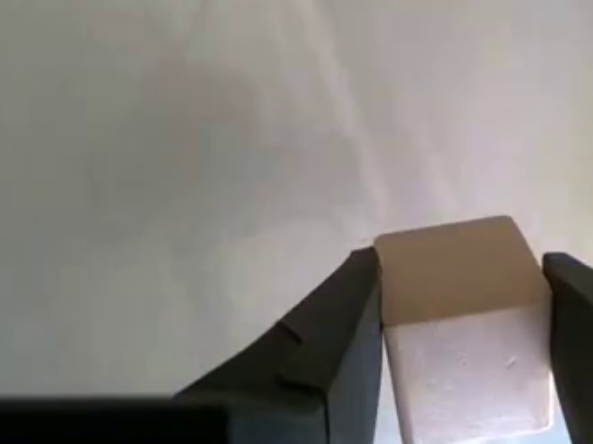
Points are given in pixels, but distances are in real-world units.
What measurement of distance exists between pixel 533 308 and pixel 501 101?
0.466 feet

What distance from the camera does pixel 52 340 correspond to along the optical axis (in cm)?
20.1

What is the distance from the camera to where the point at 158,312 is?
20.4 cm

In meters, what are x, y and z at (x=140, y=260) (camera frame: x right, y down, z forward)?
(-0.050, 0.012, 0.201)

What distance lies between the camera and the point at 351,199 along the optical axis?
0.681ft

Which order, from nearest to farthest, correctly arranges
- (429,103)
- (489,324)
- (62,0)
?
(489,324)
(62,0)
(429,103)

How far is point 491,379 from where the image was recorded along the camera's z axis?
0.09m

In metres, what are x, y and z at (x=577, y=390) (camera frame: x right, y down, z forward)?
(0.041, 0.025, 0.081)

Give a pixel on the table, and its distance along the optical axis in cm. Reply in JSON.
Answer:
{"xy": [186, 80], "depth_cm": 19.3}

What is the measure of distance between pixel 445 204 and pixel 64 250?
130 mm

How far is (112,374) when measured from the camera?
20.6 cm

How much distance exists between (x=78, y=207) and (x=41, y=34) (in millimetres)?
54

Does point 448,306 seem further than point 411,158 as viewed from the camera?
No

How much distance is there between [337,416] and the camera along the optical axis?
0.228ft

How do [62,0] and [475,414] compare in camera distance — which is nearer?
[475,414]

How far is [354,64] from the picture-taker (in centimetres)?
20.0

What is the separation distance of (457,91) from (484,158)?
0.091 feet

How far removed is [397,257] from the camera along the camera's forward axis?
104mm

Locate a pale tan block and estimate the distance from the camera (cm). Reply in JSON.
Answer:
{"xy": [462, 319], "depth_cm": 8.9}
